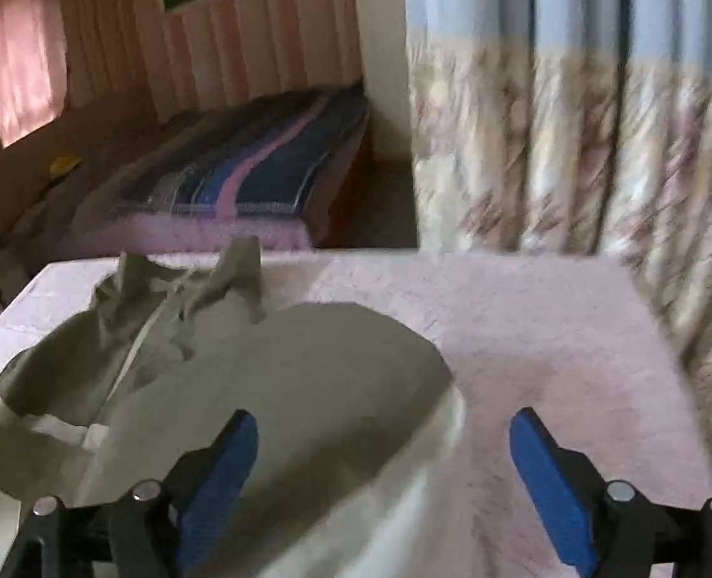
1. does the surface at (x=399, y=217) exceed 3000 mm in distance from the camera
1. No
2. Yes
1.
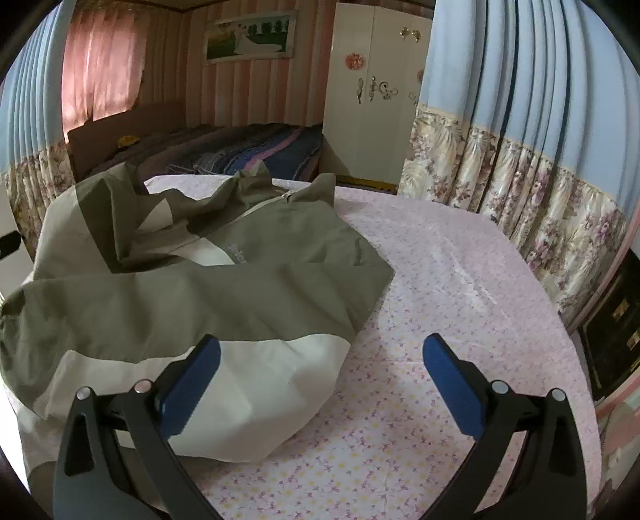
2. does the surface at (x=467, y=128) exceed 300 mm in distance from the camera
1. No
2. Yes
2.
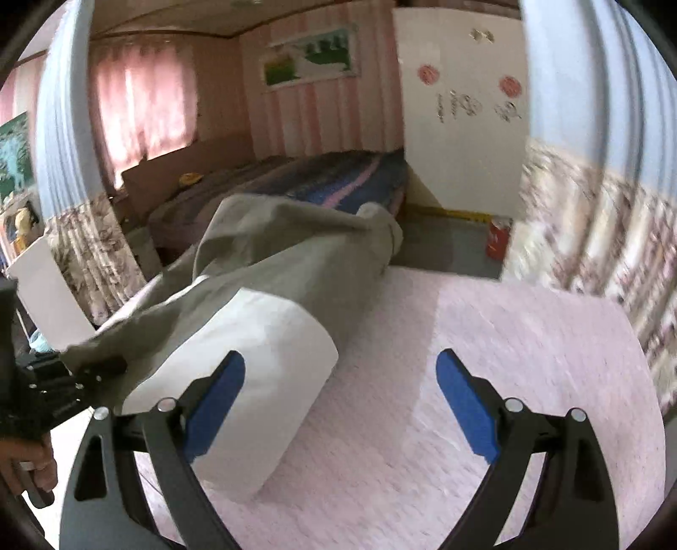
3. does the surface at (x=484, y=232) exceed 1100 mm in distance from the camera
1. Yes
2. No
1.
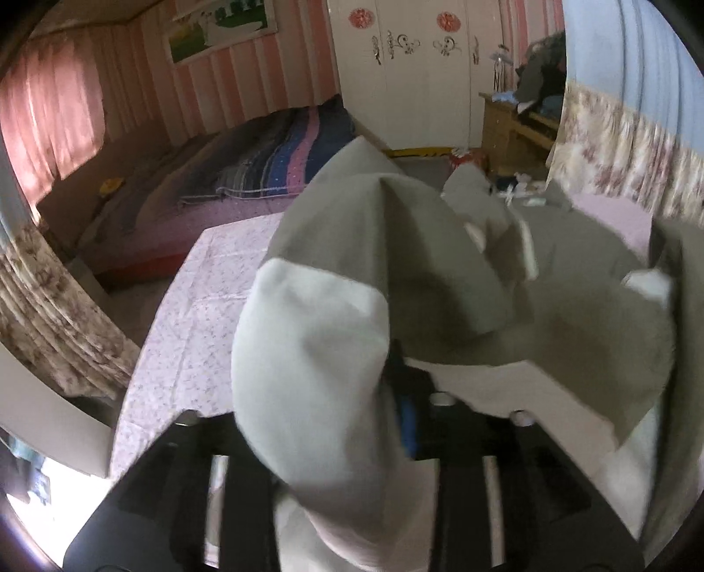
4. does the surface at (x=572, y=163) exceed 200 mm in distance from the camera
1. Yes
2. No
1.
